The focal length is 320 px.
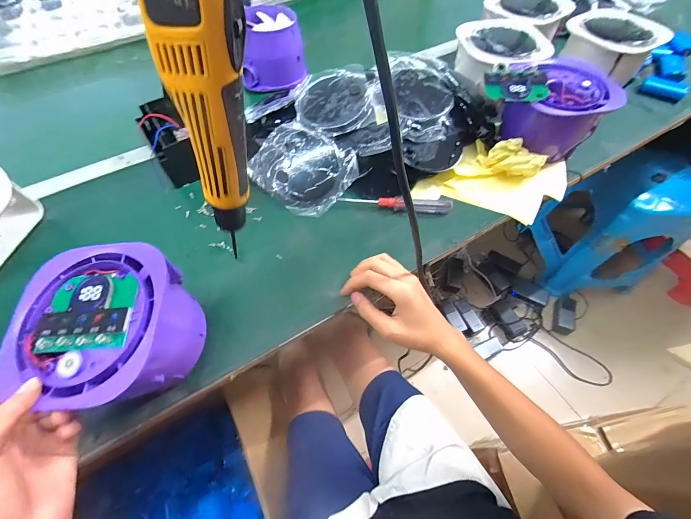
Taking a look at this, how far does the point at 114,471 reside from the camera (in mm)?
796

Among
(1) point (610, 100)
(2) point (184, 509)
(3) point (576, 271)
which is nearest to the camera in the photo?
(1) point (610, 100)

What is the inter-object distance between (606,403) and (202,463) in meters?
1.253

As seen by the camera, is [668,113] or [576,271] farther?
[576,271]

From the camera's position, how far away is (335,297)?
1.304ft

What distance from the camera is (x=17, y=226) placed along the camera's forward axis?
44.7cm

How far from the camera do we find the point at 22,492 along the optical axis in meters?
0.230

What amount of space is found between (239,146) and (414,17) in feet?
4.038

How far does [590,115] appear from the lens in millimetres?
426

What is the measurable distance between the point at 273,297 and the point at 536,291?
3.828 ft

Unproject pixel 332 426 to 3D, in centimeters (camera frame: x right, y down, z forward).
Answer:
(-2.3, 29.4, 56.1)

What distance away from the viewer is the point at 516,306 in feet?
4.005

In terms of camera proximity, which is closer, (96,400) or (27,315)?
(96,400)

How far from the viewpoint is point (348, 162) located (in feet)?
1.515

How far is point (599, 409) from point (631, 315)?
1.523 feet

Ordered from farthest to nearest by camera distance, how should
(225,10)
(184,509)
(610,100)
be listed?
(184,509)
(610,100)
(225,10)

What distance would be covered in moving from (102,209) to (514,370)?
1269 millimetres

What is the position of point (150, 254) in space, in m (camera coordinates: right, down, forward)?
(-0.175, -0.005, 0.286)

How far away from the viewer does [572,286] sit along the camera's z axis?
121.3 cm

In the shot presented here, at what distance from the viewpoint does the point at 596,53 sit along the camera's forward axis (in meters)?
0.511

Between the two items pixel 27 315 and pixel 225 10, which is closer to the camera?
pixel 225 10

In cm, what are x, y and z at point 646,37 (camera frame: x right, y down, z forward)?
(47.1, -34.7, 49.7)

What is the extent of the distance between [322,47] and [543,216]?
1003 millimetres
